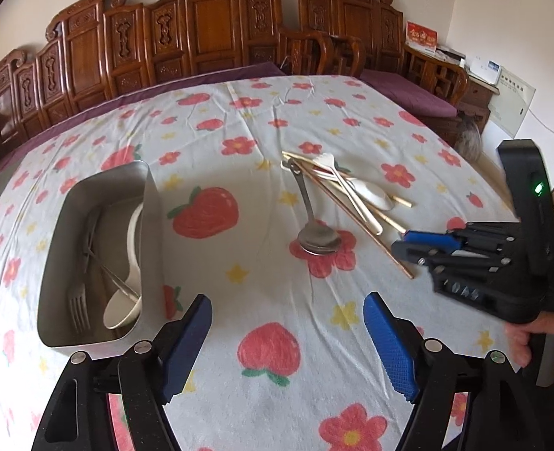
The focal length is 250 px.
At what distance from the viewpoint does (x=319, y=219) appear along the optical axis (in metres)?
0.267

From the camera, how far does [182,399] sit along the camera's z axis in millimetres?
147

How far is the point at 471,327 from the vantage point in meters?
0.177

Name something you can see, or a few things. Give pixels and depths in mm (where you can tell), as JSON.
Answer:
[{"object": "metal spoon", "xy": [319, 239], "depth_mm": 230}, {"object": "metal fork", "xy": [79, 309]}, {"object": "white ceramic spoon", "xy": [373, 193], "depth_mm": 273}, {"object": "metal tray", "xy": [153, 241], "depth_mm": 212}]

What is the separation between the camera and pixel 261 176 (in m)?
0.310

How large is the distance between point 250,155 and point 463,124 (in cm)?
163.6

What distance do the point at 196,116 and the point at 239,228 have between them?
1.008ft

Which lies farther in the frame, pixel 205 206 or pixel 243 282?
pixel 205 206

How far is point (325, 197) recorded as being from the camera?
0.288 meters

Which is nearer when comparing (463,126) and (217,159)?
(217,159)

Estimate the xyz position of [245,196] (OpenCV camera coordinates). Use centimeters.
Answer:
(-3.7, -3.4, 28.7)

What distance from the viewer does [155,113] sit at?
18.13 inches

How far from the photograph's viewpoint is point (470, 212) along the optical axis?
0.927 feet

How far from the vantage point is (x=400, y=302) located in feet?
0.663

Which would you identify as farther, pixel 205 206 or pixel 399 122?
pixel 399 122

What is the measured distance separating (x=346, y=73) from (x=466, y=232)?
896mm

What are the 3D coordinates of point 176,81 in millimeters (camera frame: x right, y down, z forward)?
(-483, -685, 954)

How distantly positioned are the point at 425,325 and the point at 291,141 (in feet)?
1.015
